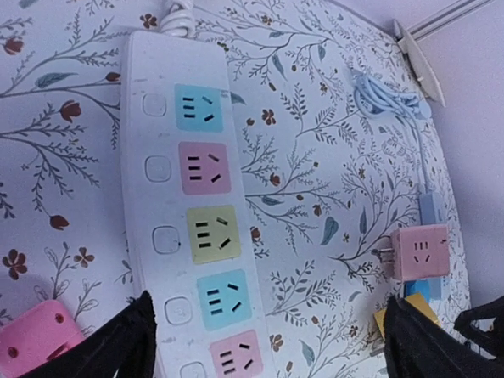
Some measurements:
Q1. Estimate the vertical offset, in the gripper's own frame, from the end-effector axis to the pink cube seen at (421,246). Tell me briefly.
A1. It's 10.8 centimeters down in the gripper's frame.

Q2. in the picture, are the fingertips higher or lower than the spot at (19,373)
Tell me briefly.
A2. The fingertips are higher in the picture.

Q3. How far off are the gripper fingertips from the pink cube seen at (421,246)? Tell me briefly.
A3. roughly 25.1 centimeters

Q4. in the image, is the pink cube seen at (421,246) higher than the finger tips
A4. Yes.

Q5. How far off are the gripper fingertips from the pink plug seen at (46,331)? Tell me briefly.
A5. roughly 11.9 centimeters

